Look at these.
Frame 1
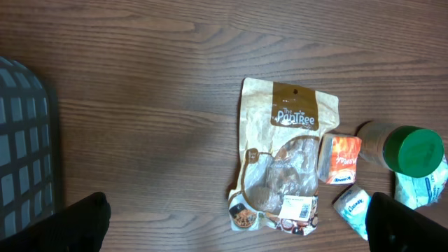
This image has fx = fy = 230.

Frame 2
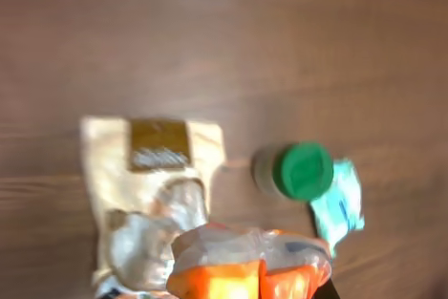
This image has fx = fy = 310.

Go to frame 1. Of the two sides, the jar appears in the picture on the right.
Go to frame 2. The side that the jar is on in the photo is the right.
